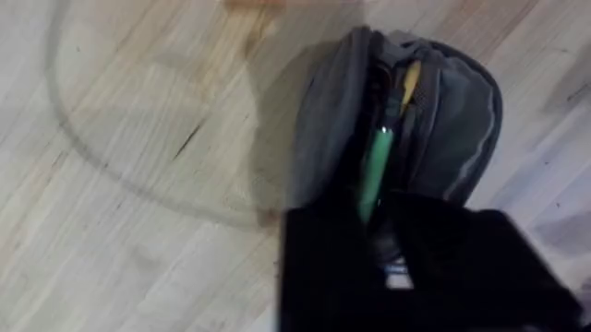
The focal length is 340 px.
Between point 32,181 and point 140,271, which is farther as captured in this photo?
point 140,271

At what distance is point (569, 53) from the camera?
0.254 meters

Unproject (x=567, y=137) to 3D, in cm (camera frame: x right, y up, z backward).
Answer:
(22.9, 2.6, -28.0)

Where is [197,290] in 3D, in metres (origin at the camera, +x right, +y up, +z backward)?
(-0.079, -0.100, -0.277)

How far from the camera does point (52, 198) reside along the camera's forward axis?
0.234 m

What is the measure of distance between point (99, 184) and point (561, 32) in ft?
1.155

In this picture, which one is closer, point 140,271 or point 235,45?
point 235,45

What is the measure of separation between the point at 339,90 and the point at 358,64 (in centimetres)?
1.8

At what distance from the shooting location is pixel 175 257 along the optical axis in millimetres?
264

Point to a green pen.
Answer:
(375, 171)

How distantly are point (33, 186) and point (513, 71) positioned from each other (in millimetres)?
354

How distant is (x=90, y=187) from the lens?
23.5 centimetres

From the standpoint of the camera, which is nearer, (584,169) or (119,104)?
(119,104)

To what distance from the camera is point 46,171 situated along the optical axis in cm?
22.7

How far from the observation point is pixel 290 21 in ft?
0.714

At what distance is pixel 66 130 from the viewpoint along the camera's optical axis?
0.220m

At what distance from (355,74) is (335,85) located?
13 mm

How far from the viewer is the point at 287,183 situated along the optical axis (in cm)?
25.3
